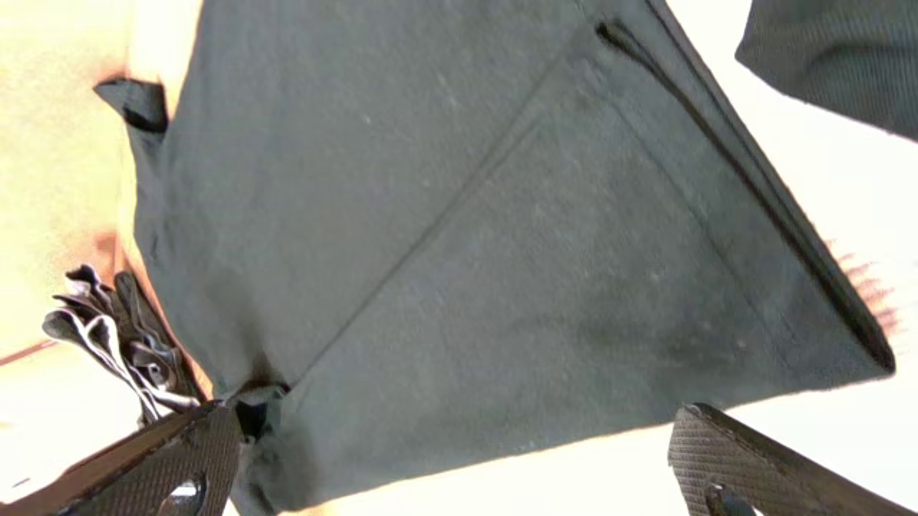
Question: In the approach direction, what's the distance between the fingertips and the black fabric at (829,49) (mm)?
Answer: 51

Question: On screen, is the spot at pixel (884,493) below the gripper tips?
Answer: yes

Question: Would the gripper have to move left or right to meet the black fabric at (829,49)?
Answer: right

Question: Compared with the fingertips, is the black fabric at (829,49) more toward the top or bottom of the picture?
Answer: top

